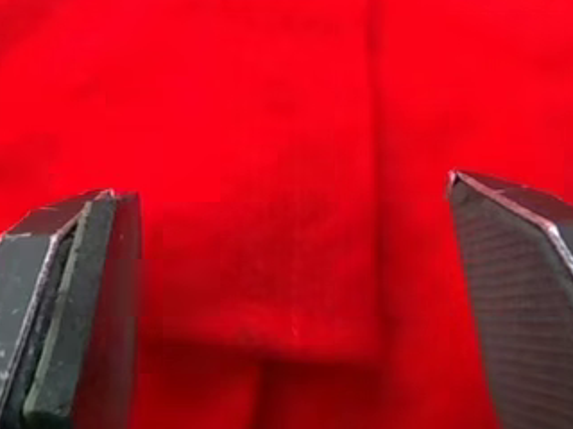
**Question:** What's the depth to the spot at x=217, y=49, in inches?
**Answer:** 5.7 inches.

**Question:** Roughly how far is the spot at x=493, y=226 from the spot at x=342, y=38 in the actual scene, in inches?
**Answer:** 2.9 inches.

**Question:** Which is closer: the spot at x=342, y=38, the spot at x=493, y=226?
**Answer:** The spot at x=493, y=226.

